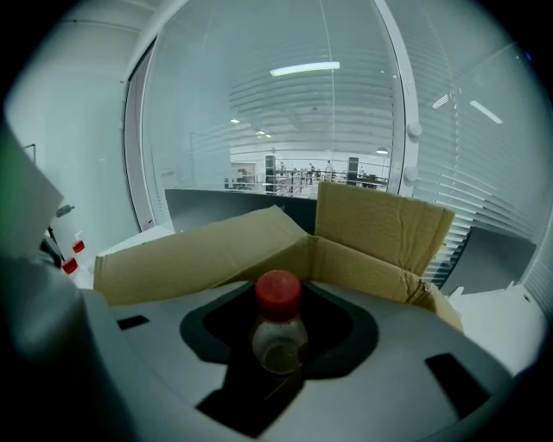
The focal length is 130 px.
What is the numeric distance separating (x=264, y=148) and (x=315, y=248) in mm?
301

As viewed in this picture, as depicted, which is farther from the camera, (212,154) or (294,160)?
(212,154)

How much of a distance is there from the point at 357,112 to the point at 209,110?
0.478 m

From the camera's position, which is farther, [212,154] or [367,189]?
[212,154]

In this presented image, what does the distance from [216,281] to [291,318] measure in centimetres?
8.4

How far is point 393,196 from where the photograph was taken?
0.381 ft

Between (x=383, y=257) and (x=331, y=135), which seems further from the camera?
(x=331, y=135)

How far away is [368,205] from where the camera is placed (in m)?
0.140

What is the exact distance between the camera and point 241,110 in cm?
32.9

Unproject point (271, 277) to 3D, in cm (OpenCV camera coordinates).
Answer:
(-0.5, 5.0, 10.0)

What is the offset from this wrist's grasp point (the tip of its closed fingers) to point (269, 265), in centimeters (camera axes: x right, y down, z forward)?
(-0.4, 1.1, 5.7)

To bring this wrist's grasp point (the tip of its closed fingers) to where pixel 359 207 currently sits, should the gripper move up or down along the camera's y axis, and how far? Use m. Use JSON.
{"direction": "up", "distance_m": 0.064}

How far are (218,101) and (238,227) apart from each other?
0.466 meters

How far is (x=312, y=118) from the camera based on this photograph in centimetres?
27.0

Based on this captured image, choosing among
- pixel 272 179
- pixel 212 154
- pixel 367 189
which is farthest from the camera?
pixel 212 154

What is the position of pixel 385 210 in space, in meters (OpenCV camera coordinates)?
(0.125, -0.007, 0.126)

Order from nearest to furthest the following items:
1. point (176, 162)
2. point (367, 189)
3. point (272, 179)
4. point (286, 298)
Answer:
point (286, 298), point (367, 189), point (272, 179), point (176, 162)

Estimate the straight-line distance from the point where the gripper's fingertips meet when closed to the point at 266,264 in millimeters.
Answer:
56

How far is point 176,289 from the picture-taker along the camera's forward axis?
0.323ft

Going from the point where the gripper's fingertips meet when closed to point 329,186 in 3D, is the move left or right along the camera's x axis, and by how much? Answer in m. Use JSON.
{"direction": "right", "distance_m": 0.078}

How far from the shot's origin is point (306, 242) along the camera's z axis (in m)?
0.213

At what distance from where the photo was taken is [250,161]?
1.253 feet

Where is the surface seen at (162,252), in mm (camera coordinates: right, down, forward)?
(-136, 43, 122)

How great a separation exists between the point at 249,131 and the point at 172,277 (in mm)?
400

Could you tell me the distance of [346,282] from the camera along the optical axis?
0.186m

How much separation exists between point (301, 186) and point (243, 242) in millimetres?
230

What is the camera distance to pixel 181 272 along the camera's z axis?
11.4 cm
